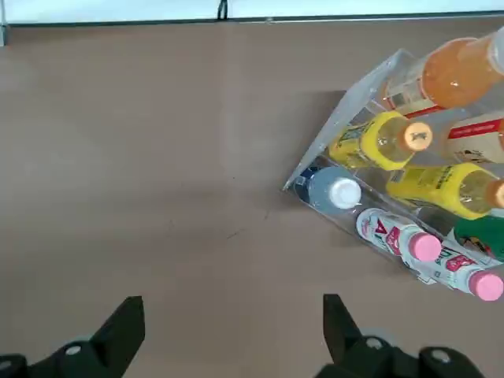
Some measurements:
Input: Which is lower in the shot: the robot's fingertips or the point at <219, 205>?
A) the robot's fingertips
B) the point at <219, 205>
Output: A
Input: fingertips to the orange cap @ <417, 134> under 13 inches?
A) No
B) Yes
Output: B
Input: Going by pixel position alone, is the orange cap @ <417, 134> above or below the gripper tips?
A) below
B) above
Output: B
